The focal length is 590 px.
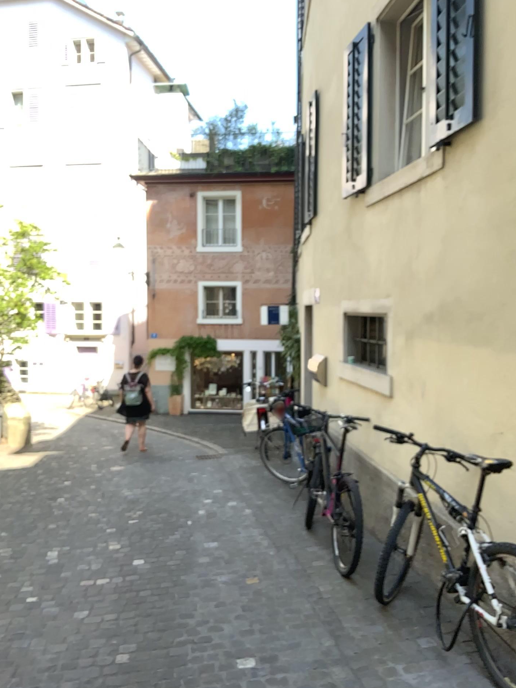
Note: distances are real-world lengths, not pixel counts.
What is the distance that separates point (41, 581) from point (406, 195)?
369 cm

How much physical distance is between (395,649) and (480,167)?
255cm

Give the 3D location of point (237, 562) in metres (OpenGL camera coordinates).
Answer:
(-0.15, -1.59, -4.28)

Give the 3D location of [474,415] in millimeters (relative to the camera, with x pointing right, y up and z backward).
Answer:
(1187, -391, -3218)

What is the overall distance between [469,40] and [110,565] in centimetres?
416

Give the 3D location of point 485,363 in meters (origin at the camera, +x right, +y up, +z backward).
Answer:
(1.20, -0.10, -3.11)

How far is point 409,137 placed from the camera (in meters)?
4.53

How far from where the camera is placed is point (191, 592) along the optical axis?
3787 millimetres

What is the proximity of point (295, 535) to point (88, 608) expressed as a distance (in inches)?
72.0

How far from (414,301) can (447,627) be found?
6.57ft

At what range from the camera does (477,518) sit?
3.06 m

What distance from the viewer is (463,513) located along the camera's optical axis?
2923 mm

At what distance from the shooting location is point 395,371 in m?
4.36

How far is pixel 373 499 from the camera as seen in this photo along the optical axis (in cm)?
473

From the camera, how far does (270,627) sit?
10.7ft

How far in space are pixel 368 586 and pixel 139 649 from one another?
4.85 ft

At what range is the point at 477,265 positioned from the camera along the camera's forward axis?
318 centimetres

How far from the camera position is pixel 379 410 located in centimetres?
468
